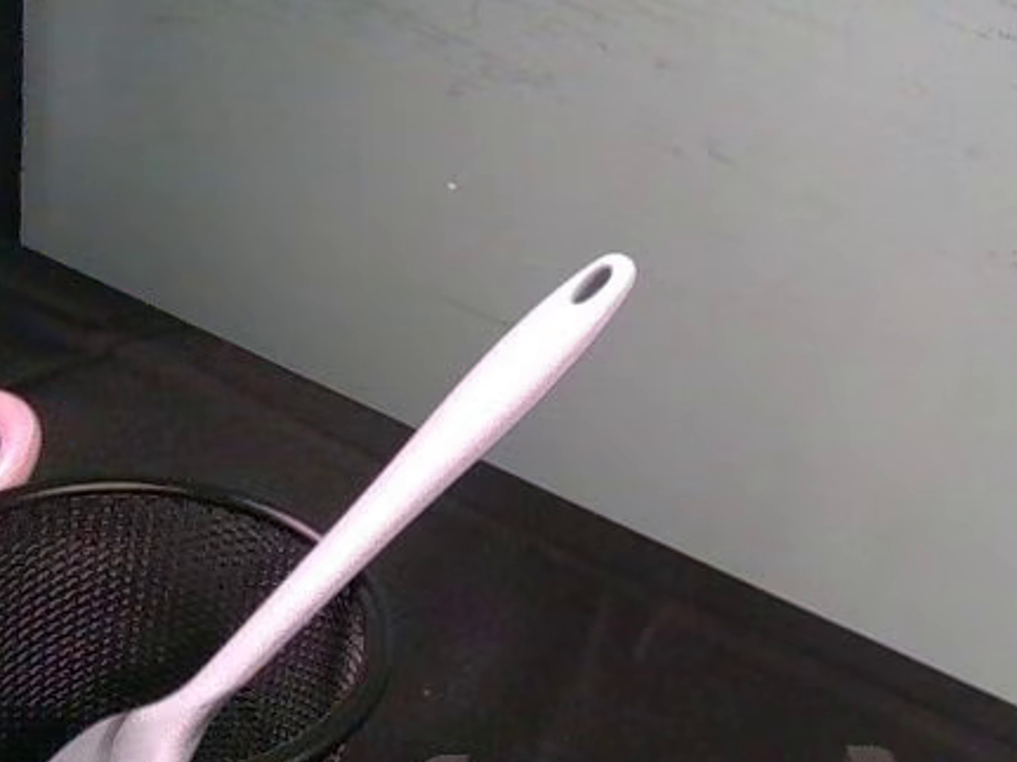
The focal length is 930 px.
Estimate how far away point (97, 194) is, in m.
0.852
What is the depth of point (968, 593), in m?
0.738
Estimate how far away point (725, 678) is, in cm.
37.2
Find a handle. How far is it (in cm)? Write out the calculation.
Position in the image: (534, 355)
Edge pixels: (174, 716), (630, 260)
Apparent size = sqrt((630 - 174)**2 + (716 - 260)**2) = 645 px
Physical size ~ 13.7 cm
Depth = focal length * physical size / apparent size = 930 * 13.7 / 645 = 19.8 cm
